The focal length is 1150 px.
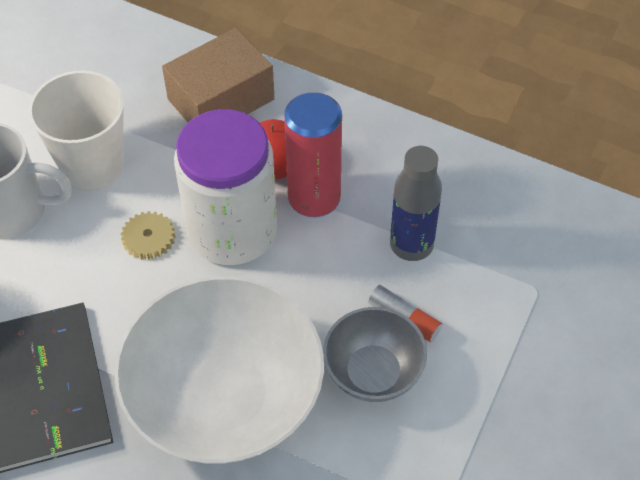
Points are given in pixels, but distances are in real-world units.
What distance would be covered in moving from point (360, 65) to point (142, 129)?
1331 mm

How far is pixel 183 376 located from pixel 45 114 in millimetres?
302

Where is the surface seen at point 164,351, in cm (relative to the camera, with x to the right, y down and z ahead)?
(-14.1, 10.1, 103.9)

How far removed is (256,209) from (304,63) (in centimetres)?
148.5

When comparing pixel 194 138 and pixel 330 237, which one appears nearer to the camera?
pixel 194 138

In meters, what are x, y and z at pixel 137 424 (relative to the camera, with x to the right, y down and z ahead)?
(-0.153, 0.154, 0.961)

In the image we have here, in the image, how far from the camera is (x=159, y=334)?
1036 millimetres

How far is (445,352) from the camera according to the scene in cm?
105.8

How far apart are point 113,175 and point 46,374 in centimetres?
22.7

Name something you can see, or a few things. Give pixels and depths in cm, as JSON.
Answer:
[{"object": "can", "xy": [313, 153], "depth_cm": 105.4}, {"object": "cup", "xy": [78, 118], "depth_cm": 116.7}]

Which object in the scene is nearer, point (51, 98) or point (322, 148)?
point (322, 148)

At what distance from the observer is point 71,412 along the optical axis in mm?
1013

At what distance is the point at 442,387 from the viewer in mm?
1038

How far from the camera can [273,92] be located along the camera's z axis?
48.04 inches

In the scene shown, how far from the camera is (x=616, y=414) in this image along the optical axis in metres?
1.024

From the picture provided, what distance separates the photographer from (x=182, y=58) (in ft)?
3.911

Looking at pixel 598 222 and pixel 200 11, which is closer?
pixel 598 222

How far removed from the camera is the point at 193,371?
1.044 m
